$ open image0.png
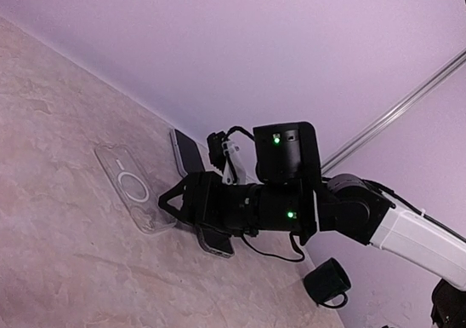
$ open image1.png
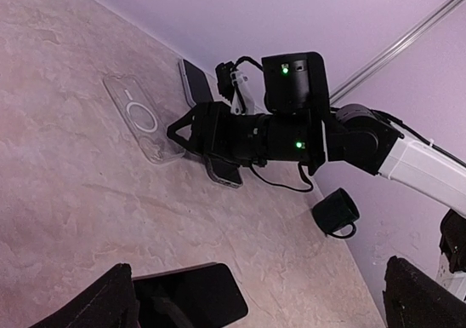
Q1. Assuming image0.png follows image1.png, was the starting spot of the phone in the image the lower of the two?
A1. no

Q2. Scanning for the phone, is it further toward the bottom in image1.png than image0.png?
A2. no

